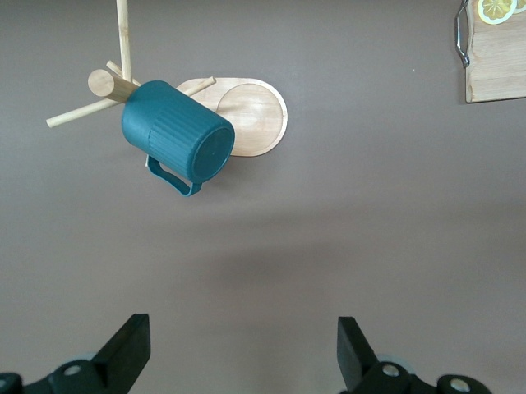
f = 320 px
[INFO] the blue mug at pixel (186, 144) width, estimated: 123 millimetres.
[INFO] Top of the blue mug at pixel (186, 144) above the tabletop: 255 millimetres.
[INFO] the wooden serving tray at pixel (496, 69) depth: 537 millimetres.
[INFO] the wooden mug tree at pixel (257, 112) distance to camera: 558 millimetres.
